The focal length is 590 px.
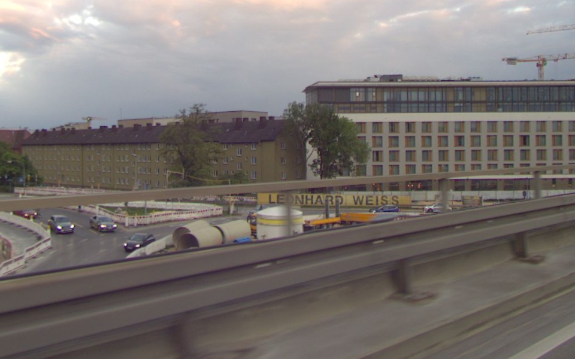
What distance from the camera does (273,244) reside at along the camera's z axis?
3057cm

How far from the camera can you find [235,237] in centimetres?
5811

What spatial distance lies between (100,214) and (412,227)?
3628 cm

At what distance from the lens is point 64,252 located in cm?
5167

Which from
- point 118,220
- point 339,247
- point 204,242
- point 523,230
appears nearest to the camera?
point 523,230

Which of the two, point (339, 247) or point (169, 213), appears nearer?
point (339, 247)

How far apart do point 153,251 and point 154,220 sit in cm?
1782

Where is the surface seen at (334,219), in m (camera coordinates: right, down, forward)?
(5.21, 4.39, 71.88)

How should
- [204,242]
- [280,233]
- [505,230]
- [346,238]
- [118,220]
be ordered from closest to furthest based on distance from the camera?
[505,230]
[280,233]
[204,242]
[346,238]
[118,220]

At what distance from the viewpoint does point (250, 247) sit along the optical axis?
191 ft

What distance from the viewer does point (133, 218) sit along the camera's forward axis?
68.7 meters

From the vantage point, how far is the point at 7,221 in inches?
2673

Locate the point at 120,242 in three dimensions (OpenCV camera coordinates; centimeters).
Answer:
(-1672, 611, 5795)

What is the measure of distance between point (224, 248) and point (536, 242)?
50.4 meters

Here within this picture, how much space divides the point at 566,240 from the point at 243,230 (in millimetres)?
51935

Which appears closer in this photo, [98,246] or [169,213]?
[98,246]

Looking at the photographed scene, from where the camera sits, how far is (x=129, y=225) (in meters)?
68.5

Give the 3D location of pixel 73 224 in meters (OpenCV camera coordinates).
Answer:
(-24.92, 5.21, 67.01)

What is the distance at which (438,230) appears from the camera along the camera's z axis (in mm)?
70493

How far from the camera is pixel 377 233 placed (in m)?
69.1

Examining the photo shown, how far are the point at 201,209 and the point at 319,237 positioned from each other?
19168 millimetres

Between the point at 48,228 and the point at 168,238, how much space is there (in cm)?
1187

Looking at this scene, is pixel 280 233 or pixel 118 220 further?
pixel 118 220
